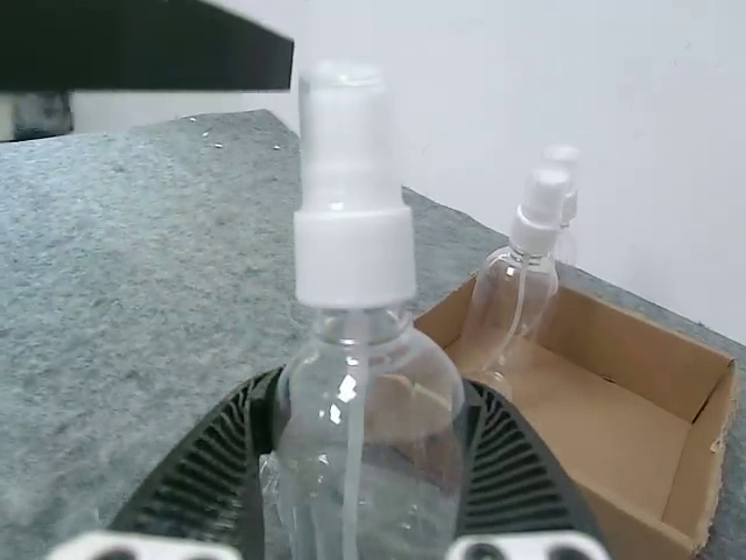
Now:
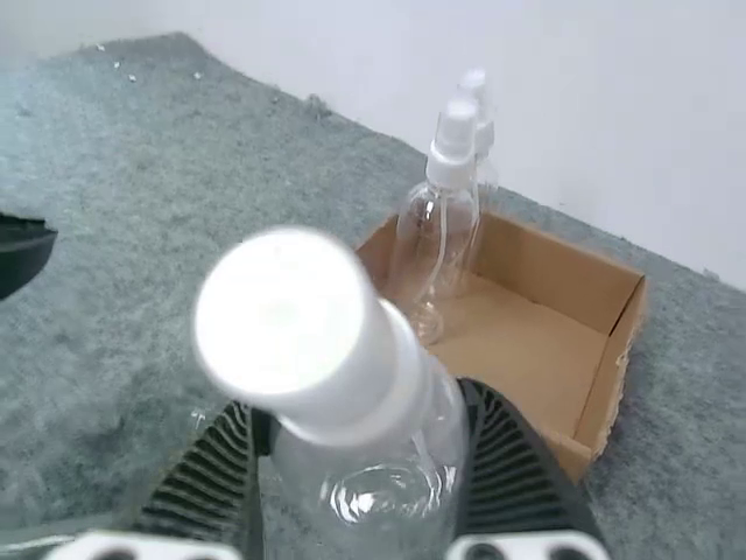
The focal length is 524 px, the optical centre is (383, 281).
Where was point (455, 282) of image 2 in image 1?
[525, 354]
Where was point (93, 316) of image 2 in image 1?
[164, 357]
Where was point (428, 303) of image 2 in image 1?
[497, 373]
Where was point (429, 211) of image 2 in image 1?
[509, 275]
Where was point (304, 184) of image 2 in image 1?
hidden
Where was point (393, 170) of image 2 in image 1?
[458, 241]
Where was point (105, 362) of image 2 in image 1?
[170, 402]
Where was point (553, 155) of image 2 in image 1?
[623, 235]
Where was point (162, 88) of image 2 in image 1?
[244, 155]
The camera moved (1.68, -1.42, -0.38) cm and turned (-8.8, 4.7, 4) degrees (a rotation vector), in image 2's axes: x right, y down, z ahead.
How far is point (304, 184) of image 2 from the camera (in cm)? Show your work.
Match in image 1: hidden, so can't triangulate
Depth ≈ 48.8 cm
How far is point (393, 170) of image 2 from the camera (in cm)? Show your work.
Match in image 1: (458, 241)
Lens distortion: small
With the camera's turn undone = (458, 241) rotated by (8.8, -4.7, -4) degrees = (410, 155)
Disparity in x = 410 − 393 = 17 px
Pixels from centre = 410 − 383 = 27 px
Depth = (focal length × move right − pixels from centre × move ahead) ÷ disparity = (524 × 1.68 − 27 × (-0.38)) ÷ 17 = (880.32 − (-10.26)) ÷ 17 = 890.58 ÷ 17 = 52.4 cm
